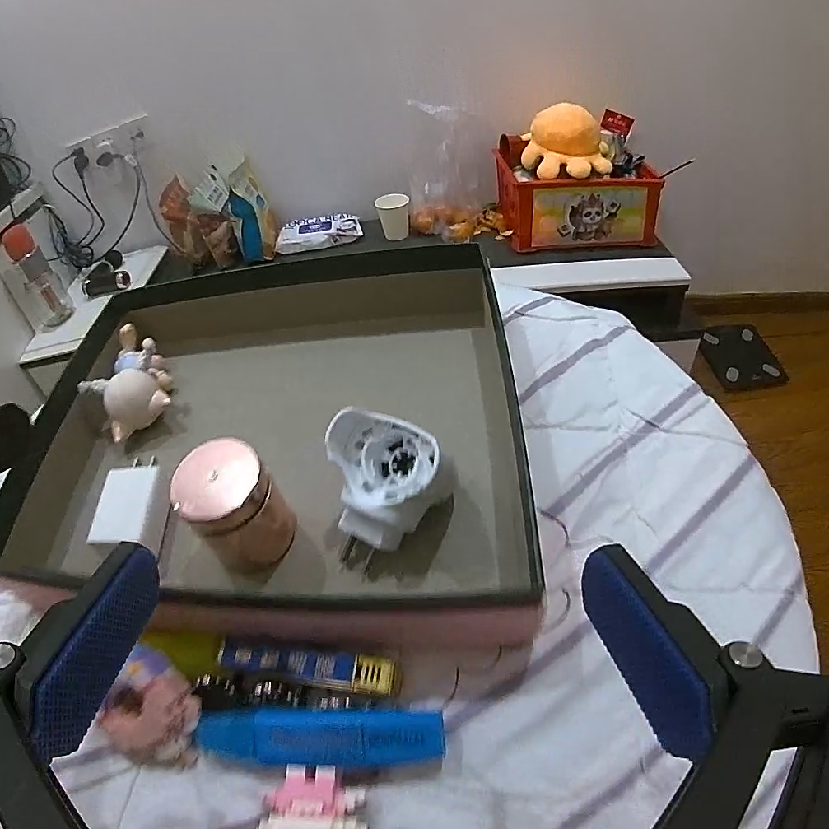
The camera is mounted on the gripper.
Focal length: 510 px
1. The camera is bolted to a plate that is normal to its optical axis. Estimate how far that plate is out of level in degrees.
42 degrees
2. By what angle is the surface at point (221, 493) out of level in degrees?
3 degrees
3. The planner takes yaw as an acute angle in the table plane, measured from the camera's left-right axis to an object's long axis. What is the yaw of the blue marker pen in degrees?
5 degrees
